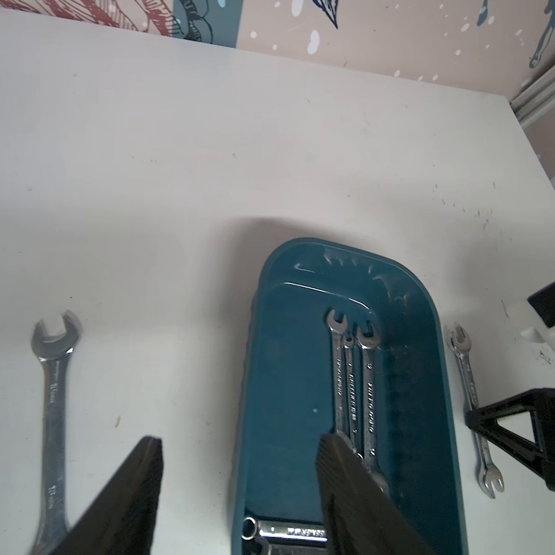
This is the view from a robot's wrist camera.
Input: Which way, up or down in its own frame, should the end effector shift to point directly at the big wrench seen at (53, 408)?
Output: down
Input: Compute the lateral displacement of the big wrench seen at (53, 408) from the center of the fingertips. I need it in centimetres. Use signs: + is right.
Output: -14.0
